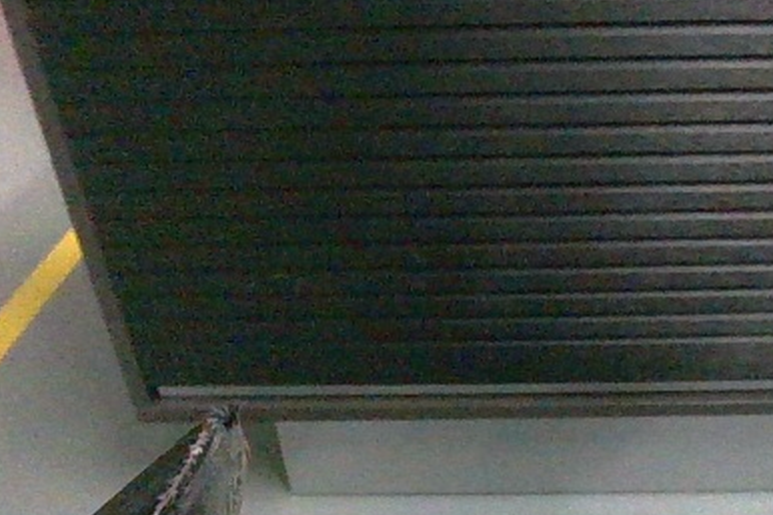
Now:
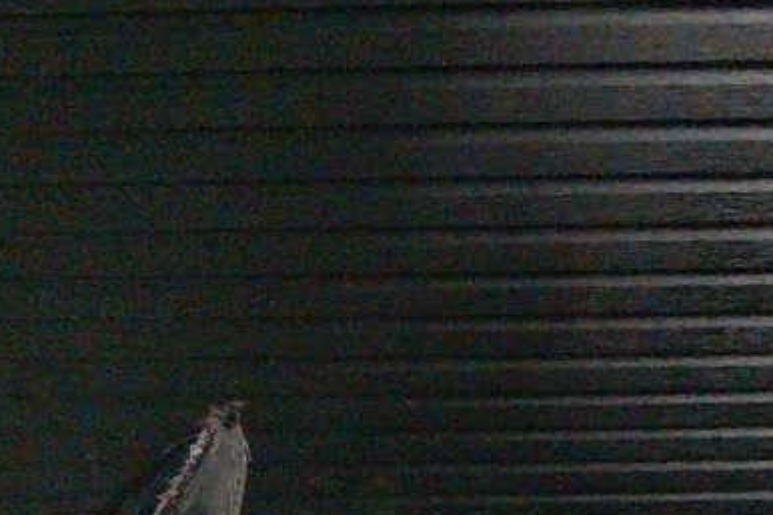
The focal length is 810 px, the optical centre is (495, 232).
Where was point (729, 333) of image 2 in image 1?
[662, 191]
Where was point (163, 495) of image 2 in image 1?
on the gripper
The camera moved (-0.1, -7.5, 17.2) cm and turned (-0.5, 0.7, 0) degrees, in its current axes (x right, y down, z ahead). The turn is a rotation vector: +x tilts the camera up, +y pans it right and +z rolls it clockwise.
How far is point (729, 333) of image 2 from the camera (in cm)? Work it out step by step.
Same point in image 1: (662, 191)
Lens distortion: small
Without the rotation = (662, 191) rotated by (0.5, -0.7, 0) degrees = (652, 184)
Disparity in y = 184 - 333 = -149 px
Pixels from centre = 184 - 232 = -48 px
Depth = (focal length * move down - pixels from centre * move ahead) / disparity = (810 * (-7.5) - (-48) * 17.2) / (-149) = (-6075 - (-825.6)) / (-149) = -5249.4 / (-149) = 35.2 cm
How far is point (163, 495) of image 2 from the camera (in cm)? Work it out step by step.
Same point in image 1: it moves with the camera, so can't triangulate
Estimated depth: about 8.2 cm
